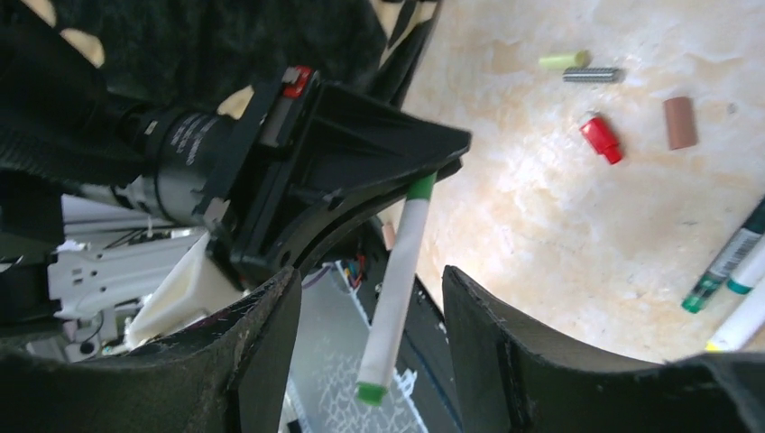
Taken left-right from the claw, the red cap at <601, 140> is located 6.1 in right.
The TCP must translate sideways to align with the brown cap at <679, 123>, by 7.2 in right.
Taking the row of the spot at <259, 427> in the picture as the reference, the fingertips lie above it.
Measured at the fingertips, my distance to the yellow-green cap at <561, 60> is 9.3 in.
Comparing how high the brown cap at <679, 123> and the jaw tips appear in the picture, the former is higher.
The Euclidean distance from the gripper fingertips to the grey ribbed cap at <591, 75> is 9.0 in.
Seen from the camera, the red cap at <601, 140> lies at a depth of 10.5 in.
